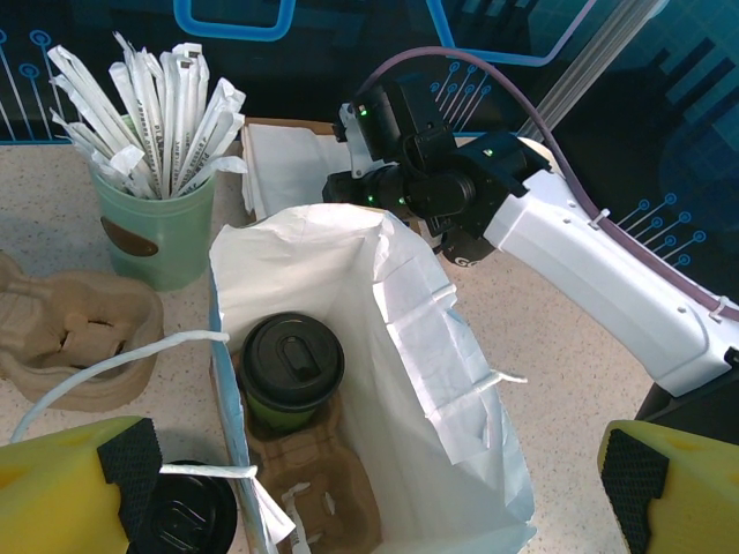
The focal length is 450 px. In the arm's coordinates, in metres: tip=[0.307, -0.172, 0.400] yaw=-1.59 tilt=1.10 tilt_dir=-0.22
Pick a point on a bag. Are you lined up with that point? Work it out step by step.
Bag: at (462, 381)
Where the gripper would land, going straight down: (267, 509)
Error right in the image ≈ 0.110 m
Error up in the image ≈ 0.076 m
Image right, in the arm's axes = (cos(yaw), sin(yaw)) = (cos(-1.59), sin(-1.59)) = (-0.019, -1.000)
Image up, in the arm's axes = (-sin(yaw), cos(yaw)) = (1.000, -0.019)
Move = error right · image right + error up · image up = 0.110 · (-0.019, -1.000) + 0.076 · (1.000, -0.019) = (0.074, -0.111) m
Target = tip + move = (0.307, -0.172) + (0.074, -0.111) = (0.381, -0.283) m
Distance to move = √(0.074² + (-0.111)²) = 0.133 m
Lined up (within 0.02 m)? 0.133 ≥ 0.02, so no
